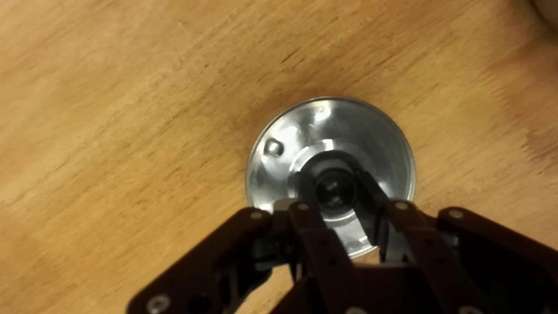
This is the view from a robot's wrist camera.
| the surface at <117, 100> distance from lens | 188 millimeters |
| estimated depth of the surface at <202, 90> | 186 millimeters |
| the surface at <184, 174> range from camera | 193 millimeters |
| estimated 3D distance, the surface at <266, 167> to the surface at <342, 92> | 61 millimeters |
